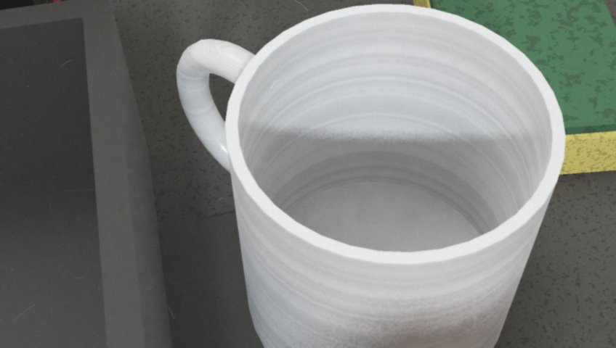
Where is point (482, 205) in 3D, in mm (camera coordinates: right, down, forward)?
(56, 10, 279)

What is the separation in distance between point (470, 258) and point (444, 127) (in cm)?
8.3

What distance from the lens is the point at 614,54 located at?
0.306 meters

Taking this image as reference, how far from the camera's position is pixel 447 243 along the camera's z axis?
11.32 inches

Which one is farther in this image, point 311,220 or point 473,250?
point 311,220

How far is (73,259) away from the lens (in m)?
0.288

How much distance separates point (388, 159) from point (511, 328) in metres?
0.068

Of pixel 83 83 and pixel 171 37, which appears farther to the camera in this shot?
pixel 171 37

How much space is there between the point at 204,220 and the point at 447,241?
0.083 meters

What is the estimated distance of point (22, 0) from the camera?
0.286 meters

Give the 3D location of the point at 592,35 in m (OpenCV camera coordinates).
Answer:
(0.102, -0.050, 0.311)

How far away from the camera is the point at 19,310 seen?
0.909 feet

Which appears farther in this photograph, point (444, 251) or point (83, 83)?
point (83, 83)

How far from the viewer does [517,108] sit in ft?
0.775

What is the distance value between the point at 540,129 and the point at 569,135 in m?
0.074

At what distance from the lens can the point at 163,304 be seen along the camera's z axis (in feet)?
0.865

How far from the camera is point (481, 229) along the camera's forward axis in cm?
28.7
